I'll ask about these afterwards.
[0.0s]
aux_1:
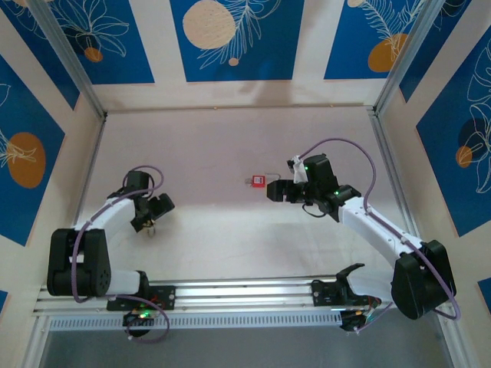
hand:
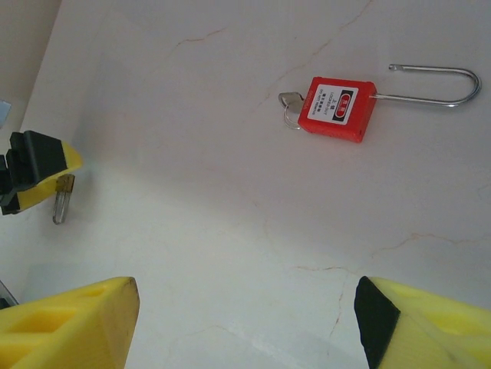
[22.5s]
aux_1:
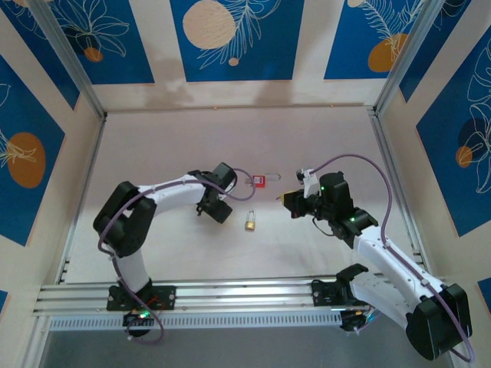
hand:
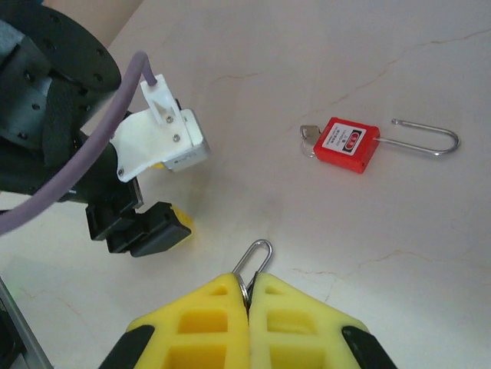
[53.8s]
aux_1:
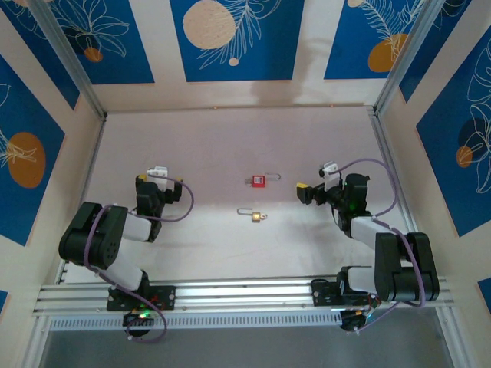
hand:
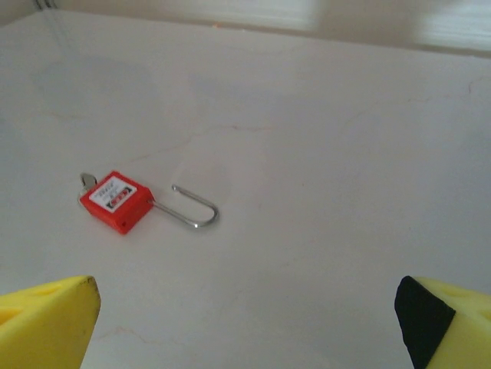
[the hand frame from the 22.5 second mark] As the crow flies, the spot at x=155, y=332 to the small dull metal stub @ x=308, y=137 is ten inches.
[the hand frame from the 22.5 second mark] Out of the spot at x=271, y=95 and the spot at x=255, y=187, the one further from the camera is the spot at x=271, y=95.
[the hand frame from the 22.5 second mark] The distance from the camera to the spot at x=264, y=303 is three inches.
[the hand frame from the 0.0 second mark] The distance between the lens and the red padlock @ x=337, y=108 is eight inches.
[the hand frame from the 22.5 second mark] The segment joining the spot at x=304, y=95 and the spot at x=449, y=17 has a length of six inches.
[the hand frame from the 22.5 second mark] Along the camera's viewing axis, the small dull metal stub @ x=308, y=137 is twelve inches out.
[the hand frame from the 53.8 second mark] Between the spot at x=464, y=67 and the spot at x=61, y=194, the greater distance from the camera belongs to the spot at x=464, y=67.
